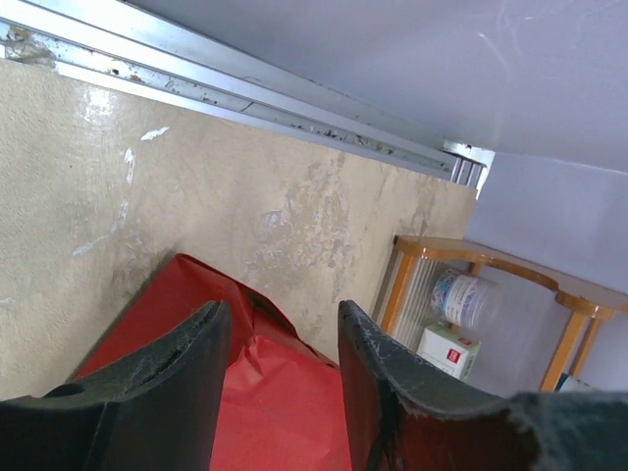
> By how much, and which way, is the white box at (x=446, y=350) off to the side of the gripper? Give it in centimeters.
right by 16.1
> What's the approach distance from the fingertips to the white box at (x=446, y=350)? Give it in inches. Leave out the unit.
5.2
